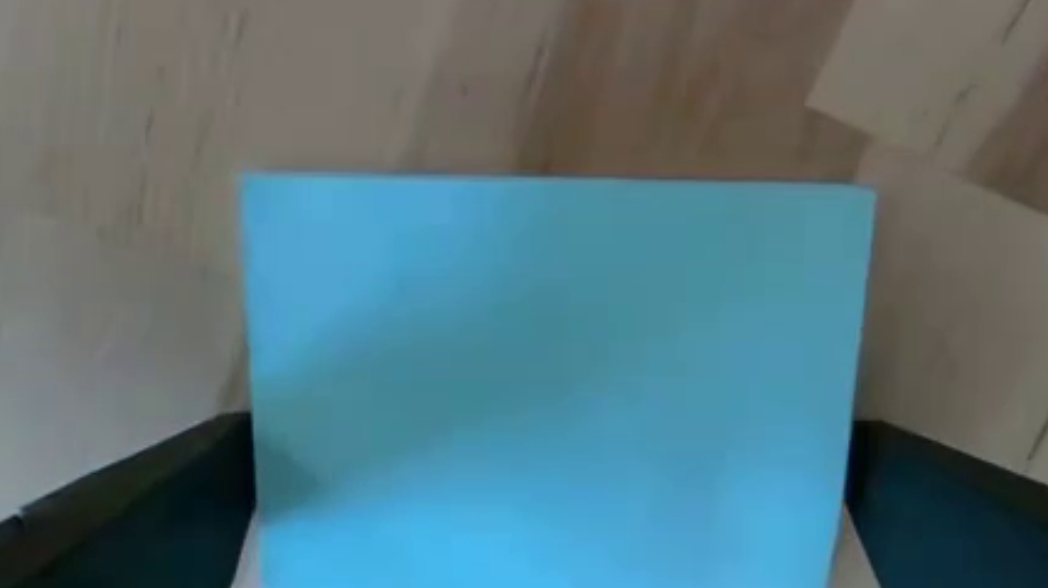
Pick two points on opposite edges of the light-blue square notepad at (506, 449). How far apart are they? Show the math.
Real size ≈ 7.3 cm
Edges: (254, 445), (847, 455)
Apparent size = √((847 − 254)² + (455 − 445)²) = 593 px
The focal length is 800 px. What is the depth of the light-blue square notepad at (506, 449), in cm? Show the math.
Depth = focal length × real size / apparent size = 800 × 7.3 / 593 = 9.8 cm
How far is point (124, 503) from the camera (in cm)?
7.6
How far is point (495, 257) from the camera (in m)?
0.092
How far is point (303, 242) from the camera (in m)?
0.092
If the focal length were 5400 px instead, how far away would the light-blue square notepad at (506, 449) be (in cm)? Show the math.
Depth = focal length × real size / apparent size = 5400 × 7.3 / 593 = 66.5 cm
